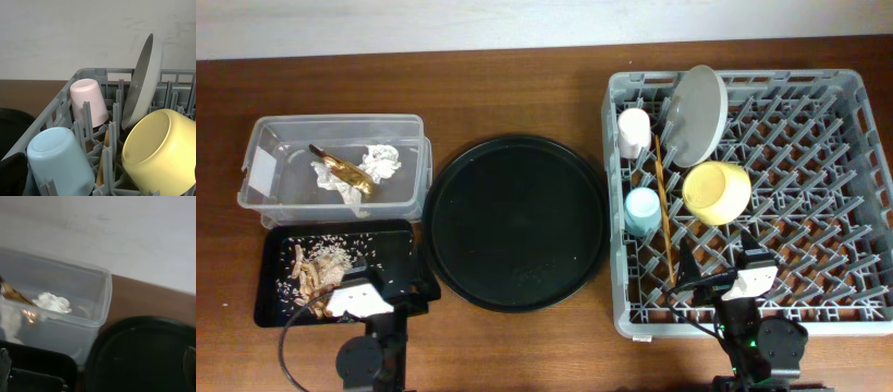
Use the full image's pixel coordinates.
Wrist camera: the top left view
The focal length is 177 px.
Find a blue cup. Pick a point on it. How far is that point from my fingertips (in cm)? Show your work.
Where the fingertips would meet: at (110, 162), depth ≈ 9.5 cm
Blue cup: at (60, 160), depth ≈ 19.1 cm
Forward = object depth - fingertip depth = 19.1 - 9.5 = 9.6 cm
Right of the fingertips ≈ -5.4 cm
Down from the fingertips ≈ 3.3 cm
Total distance = √(forward² + right² + down²) = √(9.6² + (-5.4)² + 3.3²) = 11.5 cm
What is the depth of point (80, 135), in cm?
27.7
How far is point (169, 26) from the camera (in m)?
0.54
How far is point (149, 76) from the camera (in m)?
0.25
